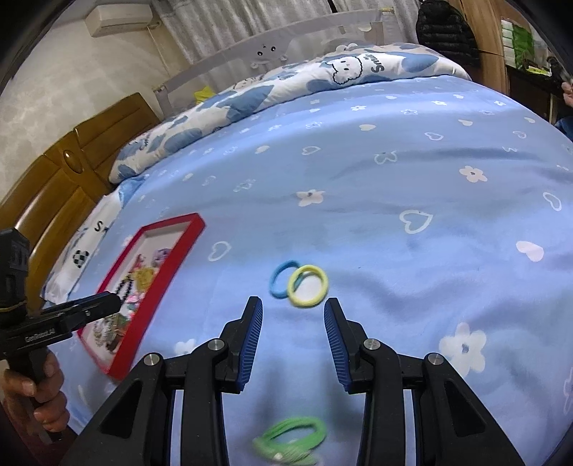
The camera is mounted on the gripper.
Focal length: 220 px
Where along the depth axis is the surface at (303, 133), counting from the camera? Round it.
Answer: 48cm
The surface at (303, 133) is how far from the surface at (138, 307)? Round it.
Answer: 48cm
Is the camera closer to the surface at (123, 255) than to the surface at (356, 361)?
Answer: Nope
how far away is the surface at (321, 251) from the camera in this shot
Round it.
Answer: 23cm
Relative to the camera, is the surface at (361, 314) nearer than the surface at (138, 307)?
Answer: Yep
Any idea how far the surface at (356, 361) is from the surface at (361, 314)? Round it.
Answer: 10cm
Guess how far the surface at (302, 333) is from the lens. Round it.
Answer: 17cm
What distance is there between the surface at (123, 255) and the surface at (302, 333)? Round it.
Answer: 43cm
